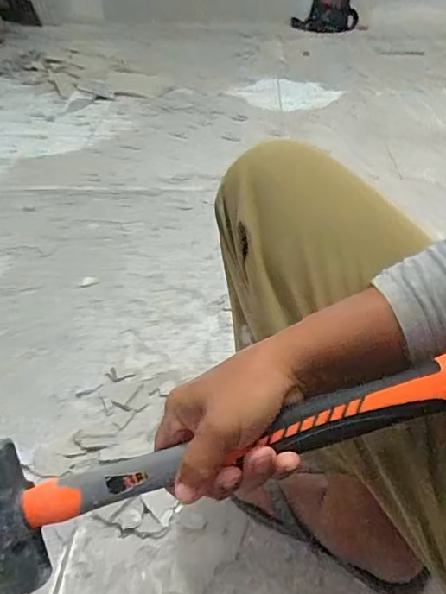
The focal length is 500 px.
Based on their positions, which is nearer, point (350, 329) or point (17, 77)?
point (350, 329)

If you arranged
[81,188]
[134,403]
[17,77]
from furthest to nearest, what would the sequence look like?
[17,77] > [81,188] > [134,403]

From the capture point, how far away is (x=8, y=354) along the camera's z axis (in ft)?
2.752

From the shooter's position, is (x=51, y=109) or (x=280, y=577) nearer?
(x=280, y=577)

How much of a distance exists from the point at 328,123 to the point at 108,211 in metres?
0.973

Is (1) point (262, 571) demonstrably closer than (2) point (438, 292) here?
No

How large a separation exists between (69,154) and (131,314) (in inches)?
30.15

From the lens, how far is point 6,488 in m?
0.355

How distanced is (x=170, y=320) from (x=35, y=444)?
307 millimetres

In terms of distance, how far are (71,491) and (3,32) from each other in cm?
268.6

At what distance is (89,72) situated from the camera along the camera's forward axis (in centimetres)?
196.8

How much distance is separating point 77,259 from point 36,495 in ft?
2.392

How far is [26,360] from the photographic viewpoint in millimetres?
830

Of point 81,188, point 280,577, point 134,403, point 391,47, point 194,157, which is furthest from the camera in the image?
point 391,47

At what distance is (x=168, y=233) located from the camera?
1.141m

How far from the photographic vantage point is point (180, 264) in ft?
3.429

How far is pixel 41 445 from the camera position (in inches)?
27.66

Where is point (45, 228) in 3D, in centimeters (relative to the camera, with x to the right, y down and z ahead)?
(-39.7, -15.4, 114.5)

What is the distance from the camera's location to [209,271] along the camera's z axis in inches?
40.26

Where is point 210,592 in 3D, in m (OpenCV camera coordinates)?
(-0.014, 0.328, 0.559)

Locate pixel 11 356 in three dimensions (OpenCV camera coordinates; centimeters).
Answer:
(-34.4, 9.6, 83.5)

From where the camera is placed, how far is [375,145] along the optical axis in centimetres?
175.5

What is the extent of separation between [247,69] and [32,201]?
1.724 meters
